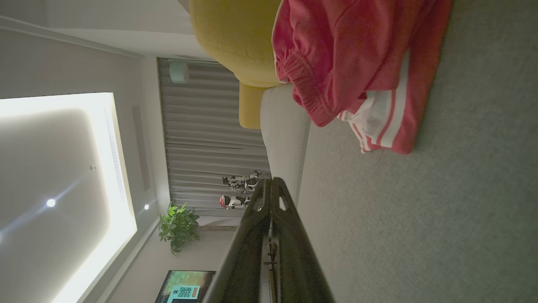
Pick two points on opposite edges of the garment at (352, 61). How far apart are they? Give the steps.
Actual size ≈ 14.3 cm
Opposite edges: (272, 44), (432, 78)
Apparent size = √((432 − 272)² + (78 − 44)²) = 164 px
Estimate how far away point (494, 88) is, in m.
0.103
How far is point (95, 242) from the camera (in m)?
2.673
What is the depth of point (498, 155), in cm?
10.2
